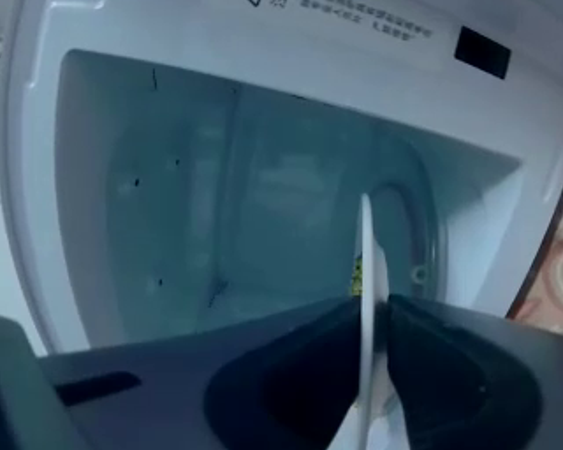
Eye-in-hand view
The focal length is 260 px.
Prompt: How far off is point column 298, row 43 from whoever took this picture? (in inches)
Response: 2.5 inches

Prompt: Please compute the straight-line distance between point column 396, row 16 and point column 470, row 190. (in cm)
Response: 8.6 centimeters

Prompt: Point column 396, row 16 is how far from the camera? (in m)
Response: 0.056 meters

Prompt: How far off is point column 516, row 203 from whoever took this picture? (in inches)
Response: 3.1 inches

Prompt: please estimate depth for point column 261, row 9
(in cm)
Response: 6.1 centimeters

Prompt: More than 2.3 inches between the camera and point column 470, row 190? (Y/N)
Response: Y

